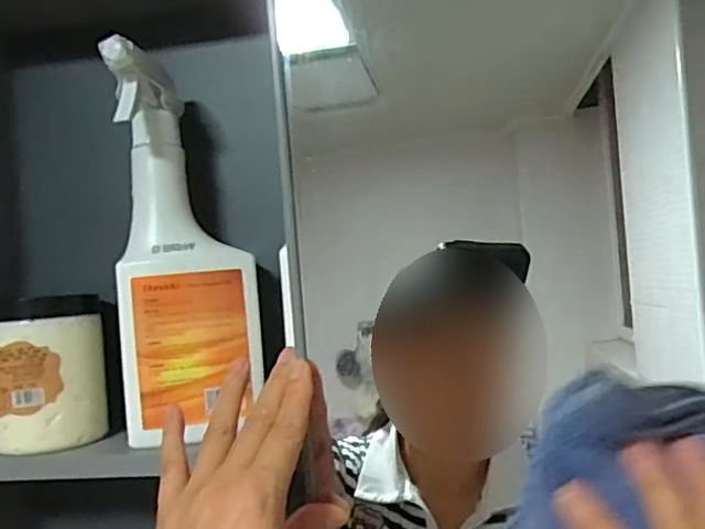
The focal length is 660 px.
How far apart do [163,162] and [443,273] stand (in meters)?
0.392

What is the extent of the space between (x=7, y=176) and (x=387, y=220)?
6.572 feet

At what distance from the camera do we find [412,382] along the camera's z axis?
2.481 ft

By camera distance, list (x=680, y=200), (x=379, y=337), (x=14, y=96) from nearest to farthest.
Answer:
1. (x=14, y=96)
2. (x=379, y=337)
3. (x=680, y=200)

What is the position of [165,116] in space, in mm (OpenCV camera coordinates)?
(-121, -96, 429)

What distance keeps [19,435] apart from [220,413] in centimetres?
16.1

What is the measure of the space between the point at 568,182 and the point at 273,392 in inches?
88.57

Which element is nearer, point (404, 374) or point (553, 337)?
point (404, 374)

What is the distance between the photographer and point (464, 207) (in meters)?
2.499

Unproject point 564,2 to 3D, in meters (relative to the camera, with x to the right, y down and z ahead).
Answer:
(0.667, -0.823, 2.076)

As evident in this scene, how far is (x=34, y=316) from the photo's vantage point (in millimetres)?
428

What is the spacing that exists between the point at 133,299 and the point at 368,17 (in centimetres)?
181.5

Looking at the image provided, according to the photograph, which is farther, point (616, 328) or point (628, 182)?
point (616, 328)

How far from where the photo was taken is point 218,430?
1.137 feet

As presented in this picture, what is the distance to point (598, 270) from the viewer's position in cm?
247.6

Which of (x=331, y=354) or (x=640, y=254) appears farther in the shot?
(x=331, y=354)

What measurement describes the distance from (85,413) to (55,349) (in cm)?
4.7

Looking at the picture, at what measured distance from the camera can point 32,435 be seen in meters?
0.423

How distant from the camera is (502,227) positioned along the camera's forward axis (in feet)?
8.250

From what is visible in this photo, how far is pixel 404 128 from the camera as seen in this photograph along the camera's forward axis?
7.633ft

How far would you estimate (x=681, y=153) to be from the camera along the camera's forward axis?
3.967ft

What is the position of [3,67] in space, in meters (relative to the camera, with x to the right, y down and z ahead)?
(-0.272, -0.153, 0.515)

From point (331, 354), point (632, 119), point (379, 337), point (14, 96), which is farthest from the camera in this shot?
point (331, 354)
